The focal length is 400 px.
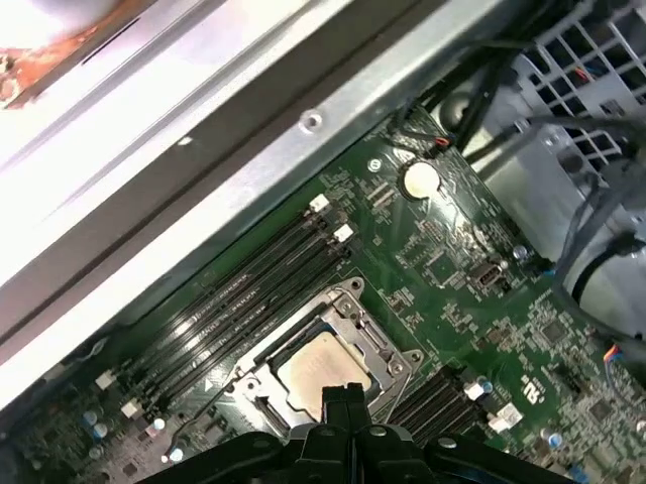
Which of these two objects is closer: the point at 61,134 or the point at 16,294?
the point at 16,294

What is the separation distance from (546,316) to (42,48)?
342 millimetres

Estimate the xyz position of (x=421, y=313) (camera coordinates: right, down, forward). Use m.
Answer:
(0.059, 0.039, 0.235)

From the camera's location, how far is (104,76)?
0.241m

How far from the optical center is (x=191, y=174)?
0.077 meters

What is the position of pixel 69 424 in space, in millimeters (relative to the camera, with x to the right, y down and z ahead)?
(-143, 101, 225)

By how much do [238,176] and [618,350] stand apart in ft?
0.806

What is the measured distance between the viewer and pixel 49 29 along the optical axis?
0.234m

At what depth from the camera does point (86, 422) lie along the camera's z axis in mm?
223

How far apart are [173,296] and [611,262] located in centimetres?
27.1

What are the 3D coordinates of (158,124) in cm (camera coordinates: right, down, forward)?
(-10.0, -7.5, 24.6)

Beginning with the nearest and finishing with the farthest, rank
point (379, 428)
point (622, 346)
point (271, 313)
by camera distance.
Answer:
point (379, 428)
point (271, 313)
point (622, 346)

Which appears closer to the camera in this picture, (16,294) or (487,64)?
(16,294)

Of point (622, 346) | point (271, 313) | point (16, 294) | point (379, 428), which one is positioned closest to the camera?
point (16, 294)

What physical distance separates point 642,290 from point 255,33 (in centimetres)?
29.6

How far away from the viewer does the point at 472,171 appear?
23.4 cm

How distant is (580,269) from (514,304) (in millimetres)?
54

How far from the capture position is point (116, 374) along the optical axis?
8.36 inches

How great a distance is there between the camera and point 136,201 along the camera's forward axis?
3.05 inches

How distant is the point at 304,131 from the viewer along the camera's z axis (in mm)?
79

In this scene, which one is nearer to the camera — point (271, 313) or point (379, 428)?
point (379, 428)

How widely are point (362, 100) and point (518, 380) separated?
0.224 m

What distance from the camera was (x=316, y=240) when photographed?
228 mm
